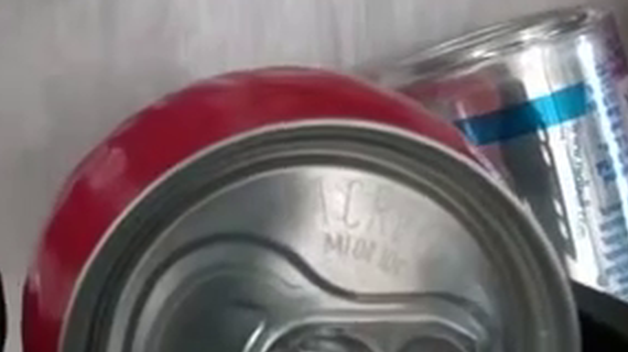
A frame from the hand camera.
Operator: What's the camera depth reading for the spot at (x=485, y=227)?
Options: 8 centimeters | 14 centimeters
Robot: 8 centimeters
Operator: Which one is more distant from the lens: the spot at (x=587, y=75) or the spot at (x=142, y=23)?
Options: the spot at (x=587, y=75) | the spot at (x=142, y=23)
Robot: the spot at (x=142, y=23)
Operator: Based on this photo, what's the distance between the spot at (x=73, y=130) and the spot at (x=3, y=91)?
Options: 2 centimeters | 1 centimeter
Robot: 2 centimeters
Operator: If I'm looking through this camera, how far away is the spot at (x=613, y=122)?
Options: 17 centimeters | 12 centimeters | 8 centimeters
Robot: 17 centimeters
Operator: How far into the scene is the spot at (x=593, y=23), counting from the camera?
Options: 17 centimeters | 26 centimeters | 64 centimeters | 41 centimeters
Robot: 17 centimeters
